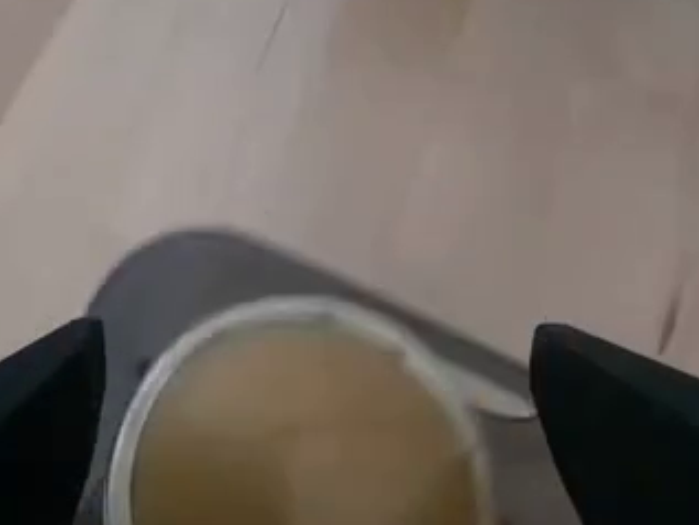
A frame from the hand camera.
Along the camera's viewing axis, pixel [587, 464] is 0.10m out.
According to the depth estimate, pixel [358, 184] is 0.25m from the camera.
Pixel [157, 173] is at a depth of 0.24m.
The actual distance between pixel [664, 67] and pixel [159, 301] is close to 0.22m.
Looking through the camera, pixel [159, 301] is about 0.23m away.
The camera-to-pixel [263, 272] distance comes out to 0.24m.
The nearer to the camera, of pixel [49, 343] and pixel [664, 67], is pixel [49, 343].
